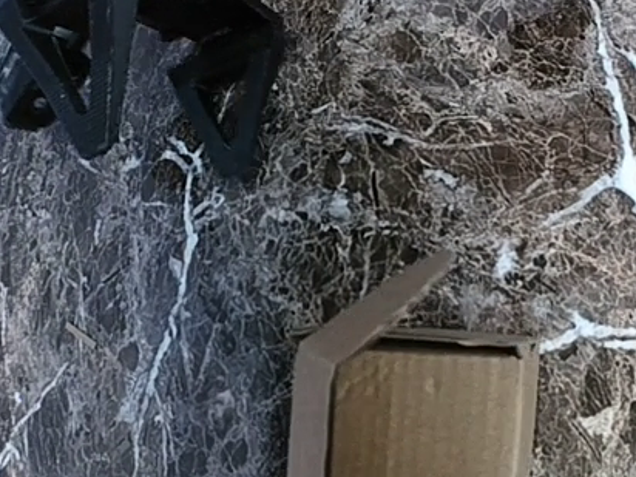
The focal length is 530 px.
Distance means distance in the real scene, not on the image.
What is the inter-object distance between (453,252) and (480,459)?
11.9cm

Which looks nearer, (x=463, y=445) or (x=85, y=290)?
(x=463, y=445)

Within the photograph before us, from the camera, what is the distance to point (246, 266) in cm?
26.2

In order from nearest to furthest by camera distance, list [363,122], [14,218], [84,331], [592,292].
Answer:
[592,292]
[363,122]
[84,331]
[14,218]

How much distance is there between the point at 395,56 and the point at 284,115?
6.4 centimetres

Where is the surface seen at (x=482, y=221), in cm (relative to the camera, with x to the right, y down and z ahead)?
(7.1, -0.8, 22.2)

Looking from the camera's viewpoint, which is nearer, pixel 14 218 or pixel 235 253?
pixel 235 253

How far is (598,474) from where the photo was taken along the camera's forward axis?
0.603ft

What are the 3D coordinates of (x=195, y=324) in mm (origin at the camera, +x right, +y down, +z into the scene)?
(-64, 45, 268)

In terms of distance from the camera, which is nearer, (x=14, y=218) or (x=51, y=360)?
(x=51, y=360)

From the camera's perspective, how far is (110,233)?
0.992 feet

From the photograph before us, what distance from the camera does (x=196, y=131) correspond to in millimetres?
289

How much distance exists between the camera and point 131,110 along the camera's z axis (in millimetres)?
312

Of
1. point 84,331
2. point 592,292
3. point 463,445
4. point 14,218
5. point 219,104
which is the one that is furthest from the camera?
point 14,218

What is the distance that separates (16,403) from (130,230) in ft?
0.519

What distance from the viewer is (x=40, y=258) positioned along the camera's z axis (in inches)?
12.82

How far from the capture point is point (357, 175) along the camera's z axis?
0.247 metres

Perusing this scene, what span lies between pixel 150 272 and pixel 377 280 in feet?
0.426

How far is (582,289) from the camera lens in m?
0.200

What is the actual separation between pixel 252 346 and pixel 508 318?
4.79 inches

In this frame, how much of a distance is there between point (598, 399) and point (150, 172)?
26.0 centimetres

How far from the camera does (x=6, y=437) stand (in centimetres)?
31.8

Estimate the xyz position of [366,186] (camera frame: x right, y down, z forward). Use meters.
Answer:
(0.023, -0.024, 0.245)
